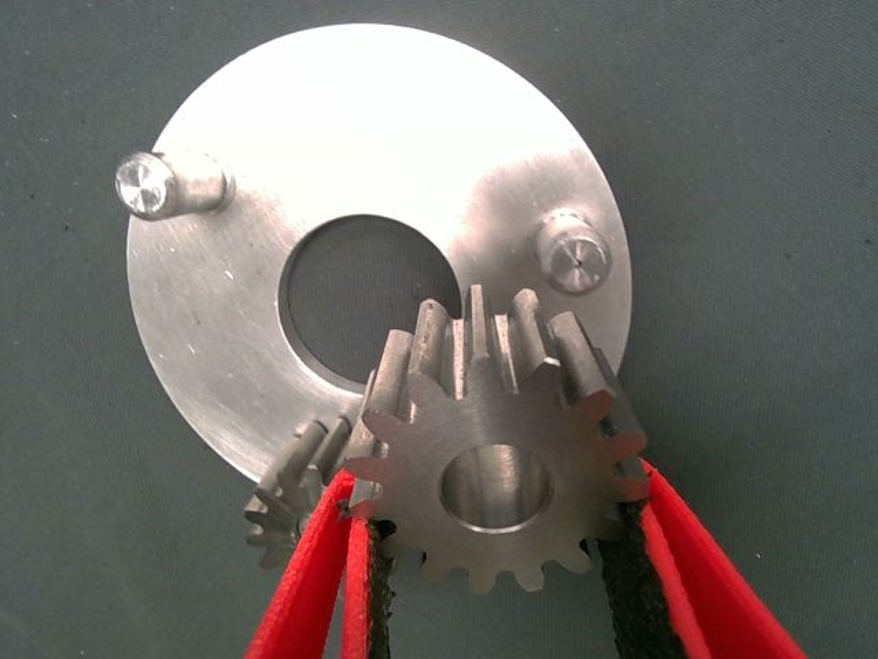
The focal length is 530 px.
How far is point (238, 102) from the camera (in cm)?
12.8
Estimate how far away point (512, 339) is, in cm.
7.7
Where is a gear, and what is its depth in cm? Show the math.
Location: (543, 452)
Edge pixels: (366, 398), (648, 486)
Apparent span = sqrt((648 - 366)**2 + (486 - 398)**2) = 295 px
True span ~ 4.1 cm
Distance = focal length * true span / apparent span = 530 * 4.1 / 295 = 7.4 cm
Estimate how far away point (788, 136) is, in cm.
12.5
